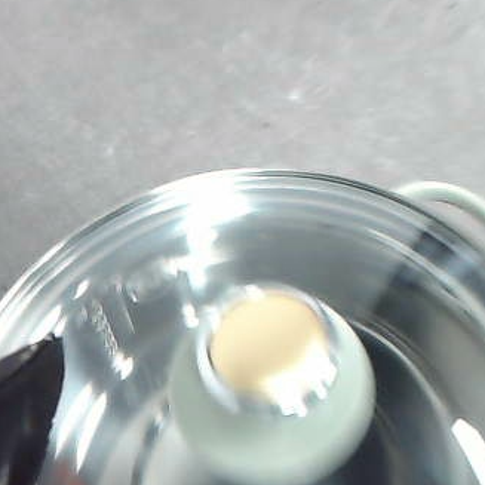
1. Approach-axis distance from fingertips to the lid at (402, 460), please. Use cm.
16 cm
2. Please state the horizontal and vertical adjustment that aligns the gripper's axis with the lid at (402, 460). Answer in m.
right by 0.06 m, down by 0.17 m
